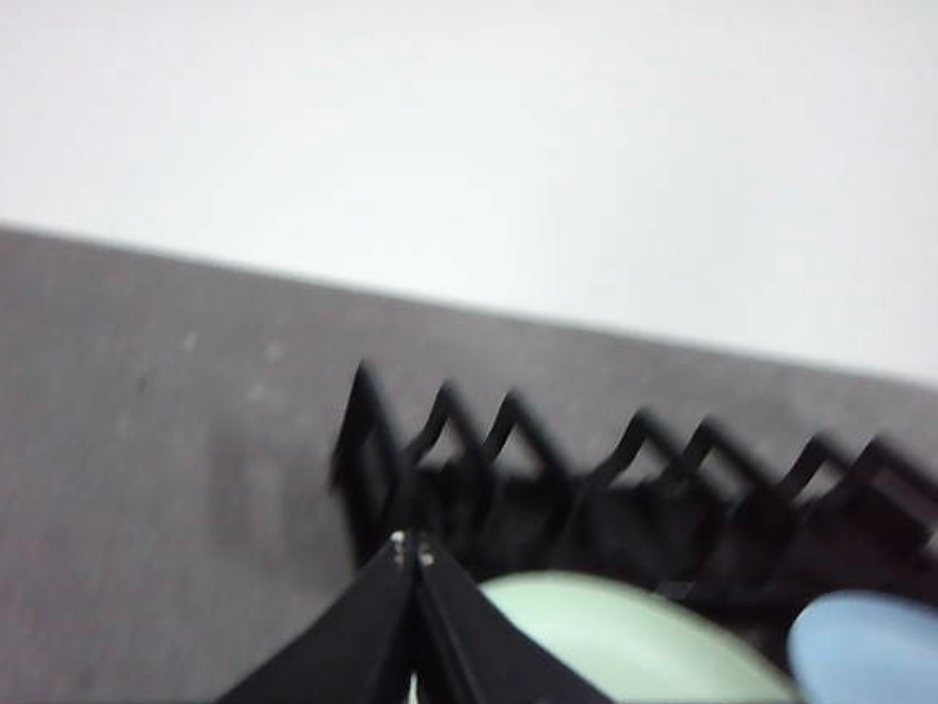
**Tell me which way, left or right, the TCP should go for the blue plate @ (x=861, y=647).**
right

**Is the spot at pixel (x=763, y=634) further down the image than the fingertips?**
yes

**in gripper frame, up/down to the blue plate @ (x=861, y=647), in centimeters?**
21 centimeters down

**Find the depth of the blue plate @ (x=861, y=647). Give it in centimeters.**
about 44 centimeters

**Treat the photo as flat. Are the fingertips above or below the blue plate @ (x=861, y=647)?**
above

